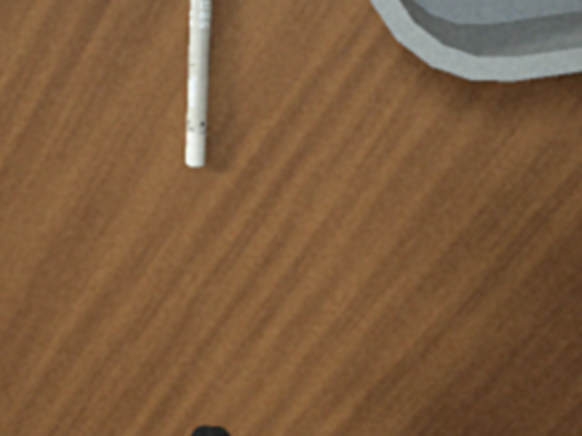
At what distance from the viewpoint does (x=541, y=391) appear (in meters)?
0.340

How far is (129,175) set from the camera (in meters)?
0.326

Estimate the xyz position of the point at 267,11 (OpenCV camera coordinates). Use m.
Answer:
(-0.008, -0.077, 0.295)

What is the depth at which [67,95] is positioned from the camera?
0.317 m

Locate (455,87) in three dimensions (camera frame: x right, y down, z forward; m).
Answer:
(0.064, -0.051, 0.296)

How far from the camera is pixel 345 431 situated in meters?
0.361

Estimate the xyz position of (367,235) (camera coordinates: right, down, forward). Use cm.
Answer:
(3.2, 0.7, 32.3)

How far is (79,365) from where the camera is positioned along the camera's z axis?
364 mm

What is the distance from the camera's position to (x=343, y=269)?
1.082ft

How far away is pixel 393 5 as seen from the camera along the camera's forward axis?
0.717 ft

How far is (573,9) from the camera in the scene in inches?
10.89

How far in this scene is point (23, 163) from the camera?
0.330 metres
